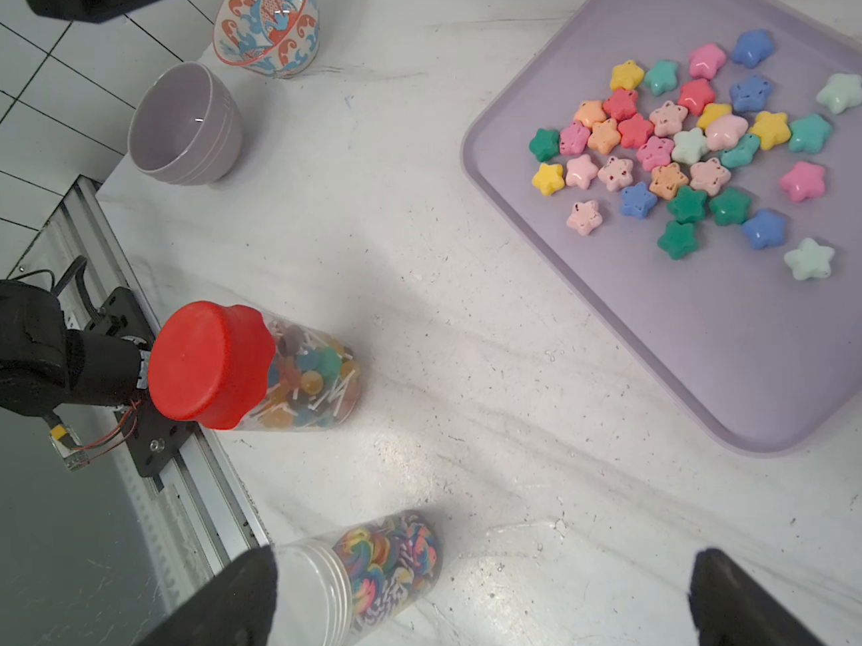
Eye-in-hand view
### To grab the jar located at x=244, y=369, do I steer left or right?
left

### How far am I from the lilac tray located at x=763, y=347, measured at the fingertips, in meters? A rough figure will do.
0.24

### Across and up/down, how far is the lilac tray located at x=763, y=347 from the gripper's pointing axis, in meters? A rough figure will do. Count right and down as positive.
[0.17, 0.05]

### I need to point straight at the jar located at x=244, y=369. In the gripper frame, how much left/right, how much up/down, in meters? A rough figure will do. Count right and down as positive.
[-0.14, 0.05]

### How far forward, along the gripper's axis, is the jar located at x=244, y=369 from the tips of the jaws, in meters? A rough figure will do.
0.15

